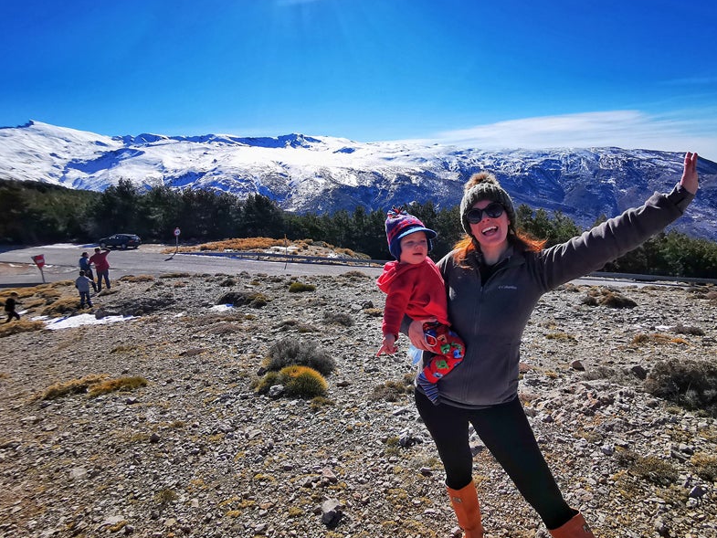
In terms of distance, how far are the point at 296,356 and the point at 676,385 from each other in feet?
24.6

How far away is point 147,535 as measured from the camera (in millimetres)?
4839

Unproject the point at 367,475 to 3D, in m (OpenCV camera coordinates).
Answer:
(0.15, 2.70, 5.51)

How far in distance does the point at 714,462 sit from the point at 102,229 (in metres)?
64.7

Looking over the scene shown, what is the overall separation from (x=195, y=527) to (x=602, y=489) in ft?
15.4

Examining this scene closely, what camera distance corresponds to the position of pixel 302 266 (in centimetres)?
3198

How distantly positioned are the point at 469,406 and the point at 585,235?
1.44 m

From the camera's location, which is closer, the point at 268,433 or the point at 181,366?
the point at 268,433

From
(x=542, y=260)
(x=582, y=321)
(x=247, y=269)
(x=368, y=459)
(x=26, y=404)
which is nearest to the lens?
(x=542, y=260)

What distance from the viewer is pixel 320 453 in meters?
6.13

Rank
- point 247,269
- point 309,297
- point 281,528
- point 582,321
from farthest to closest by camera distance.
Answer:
point 247,269, point 309,297, point 582,321, point 281,528

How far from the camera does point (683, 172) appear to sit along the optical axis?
2138mm

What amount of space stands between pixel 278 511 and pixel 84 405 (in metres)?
5.77

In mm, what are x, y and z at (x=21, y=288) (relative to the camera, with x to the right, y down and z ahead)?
(-21664, 1152, 28852)

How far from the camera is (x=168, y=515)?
512 cm

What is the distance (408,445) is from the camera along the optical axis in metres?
6.09

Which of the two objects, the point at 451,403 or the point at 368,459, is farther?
the point at 368,459

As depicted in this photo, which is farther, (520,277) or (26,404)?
(26,404)

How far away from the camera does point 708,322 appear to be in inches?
467

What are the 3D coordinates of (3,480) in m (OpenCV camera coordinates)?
(-4.91, 2.94, 6.39)

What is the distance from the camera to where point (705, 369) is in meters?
6.48

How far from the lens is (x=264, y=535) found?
463 centimetres

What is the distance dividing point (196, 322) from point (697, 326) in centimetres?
1626
